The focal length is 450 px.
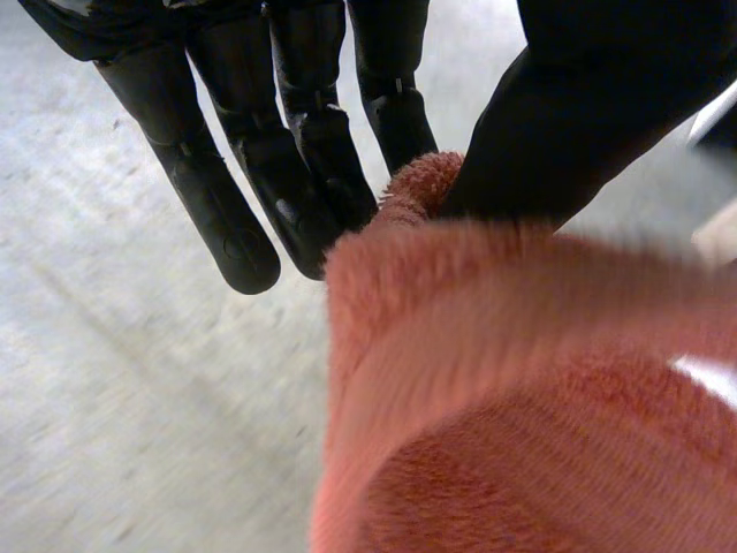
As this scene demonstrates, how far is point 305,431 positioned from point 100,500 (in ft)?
0.783

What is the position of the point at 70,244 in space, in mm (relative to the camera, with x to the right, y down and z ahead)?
(-448, -53, 672)

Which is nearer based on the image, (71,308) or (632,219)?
(71,308)

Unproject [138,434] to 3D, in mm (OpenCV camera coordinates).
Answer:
(-278, 186, 540)

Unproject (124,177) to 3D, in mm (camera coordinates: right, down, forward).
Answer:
(-426, -178, 781)

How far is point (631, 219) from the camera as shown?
110.9cm

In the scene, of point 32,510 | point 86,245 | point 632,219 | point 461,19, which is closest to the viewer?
point 32,510

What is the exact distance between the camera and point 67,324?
0.599 m

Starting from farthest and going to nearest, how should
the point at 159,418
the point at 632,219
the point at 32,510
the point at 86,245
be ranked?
the point at 632,219
the point at 86,245
the point at 159,418
the point at 32,510

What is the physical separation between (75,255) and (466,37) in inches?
48.12

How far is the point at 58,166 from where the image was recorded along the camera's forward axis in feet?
2.485

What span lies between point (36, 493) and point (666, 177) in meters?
1.543

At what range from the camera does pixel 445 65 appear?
4.013ft

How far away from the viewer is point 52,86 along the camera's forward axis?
869mm

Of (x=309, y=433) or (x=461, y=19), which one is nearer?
(x=309, y=433)

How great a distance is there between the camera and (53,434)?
51.7 centimetres

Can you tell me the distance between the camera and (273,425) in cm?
58.9

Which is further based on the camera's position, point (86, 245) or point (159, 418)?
point (86, 245)

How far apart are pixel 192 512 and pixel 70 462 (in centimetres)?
14.8

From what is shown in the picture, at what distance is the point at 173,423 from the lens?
0.558 meters

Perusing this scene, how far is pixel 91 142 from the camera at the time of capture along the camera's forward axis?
810mm

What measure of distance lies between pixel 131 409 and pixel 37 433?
0.098 m

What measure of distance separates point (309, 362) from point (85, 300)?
32.3 cm
